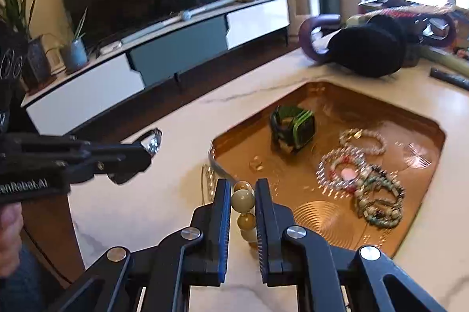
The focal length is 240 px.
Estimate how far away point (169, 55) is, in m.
1.20
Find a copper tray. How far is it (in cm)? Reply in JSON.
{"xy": [243, 151], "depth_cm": 31.8}
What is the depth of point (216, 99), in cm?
44.8
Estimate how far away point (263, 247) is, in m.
0.08
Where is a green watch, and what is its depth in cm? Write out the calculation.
Position in the image: (292, 124)
Edges: (271, 128), (315, 128)
Size in the image = 315 - 271 = 44 px
Actual size ≈ 5.7 cm
Distance = focal length × actual size / size in the image = 240 × 5.7 / 44 = 31.1 cm
